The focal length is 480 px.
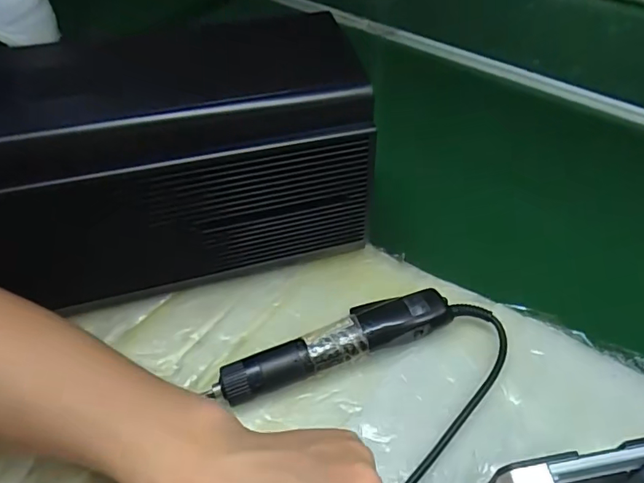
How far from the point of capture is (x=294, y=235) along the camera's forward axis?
1.426 feet

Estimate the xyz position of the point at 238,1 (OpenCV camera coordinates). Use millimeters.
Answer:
(-178, -515, 1054)

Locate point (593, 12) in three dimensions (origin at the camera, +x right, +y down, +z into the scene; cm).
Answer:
(57.8, -48.9, 98.5)

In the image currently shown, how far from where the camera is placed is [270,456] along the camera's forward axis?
24.6cm

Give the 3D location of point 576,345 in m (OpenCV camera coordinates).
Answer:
(0.225, 0.092, 0.411)

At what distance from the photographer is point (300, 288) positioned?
0.473 m

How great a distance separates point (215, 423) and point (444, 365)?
0.712 ft

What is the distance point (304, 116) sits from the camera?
359mm

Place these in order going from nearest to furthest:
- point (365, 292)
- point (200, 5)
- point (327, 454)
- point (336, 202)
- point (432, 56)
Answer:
point (327, 454) → point (336, 202) → point (365, 292) → point (432, 56) → point (200, 5)

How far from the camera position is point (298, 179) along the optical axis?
38.8cm

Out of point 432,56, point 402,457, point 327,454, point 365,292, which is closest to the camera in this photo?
point 327,454

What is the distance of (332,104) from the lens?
35.8 centimetres

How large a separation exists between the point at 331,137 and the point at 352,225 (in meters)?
0.101

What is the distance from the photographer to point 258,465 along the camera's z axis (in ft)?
0.797

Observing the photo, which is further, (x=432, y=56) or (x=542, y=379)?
(x=432, y=56)

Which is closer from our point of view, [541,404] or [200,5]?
[541,404]

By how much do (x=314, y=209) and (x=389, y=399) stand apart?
17.1 cm

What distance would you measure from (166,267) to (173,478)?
0.723 feet

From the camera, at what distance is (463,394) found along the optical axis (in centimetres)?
39.0

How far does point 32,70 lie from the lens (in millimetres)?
402

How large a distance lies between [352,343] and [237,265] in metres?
0.128

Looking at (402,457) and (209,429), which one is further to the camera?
(402,457)

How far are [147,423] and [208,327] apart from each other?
195 millimetres
